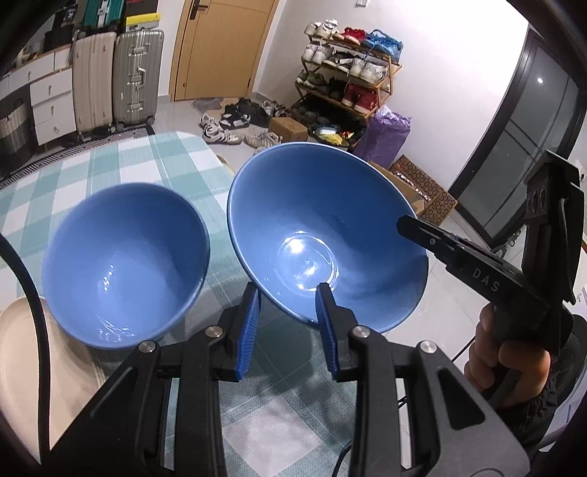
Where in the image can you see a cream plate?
[22, 360]

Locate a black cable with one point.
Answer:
[33,294]

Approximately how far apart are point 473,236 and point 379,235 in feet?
8.403

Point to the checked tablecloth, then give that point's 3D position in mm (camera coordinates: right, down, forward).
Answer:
(147, 161), at (-322, -154, 420)

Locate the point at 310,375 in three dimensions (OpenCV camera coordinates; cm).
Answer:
(2.7, 18.1, 23.7)

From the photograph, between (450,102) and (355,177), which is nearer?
(355,177)

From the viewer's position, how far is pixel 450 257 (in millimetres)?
137

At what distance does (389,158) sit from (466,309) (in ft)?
4.363

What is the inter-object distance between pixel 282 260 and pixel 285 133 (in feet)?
5.644

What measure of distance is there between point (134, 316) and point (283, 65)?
288.6cm

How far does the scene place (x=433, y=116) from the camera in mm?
1348

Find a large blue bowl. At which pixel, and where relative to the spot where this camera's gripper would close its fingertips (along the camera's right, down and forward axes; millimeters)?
(330, 235), offset (43, -29, 96)

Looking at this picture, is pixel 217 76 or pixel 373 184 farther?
pixel 217 76

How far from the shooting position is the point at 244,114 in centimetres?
192.4

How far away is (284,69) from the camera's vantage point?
86.91 inches

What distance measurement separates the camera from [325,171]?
0.216 meters

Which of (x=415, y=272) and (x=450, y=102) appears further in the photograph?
(x=450, y=102)

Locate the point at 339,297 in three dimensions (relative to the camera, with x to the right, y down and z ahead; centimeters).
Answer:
(4.4, 5.9, 18.7)

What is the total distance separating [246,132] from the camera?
72.91 inches

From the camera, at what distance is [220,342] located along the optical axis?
0.247 ft

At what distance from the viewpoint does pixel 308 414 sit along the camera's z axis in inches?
7.82
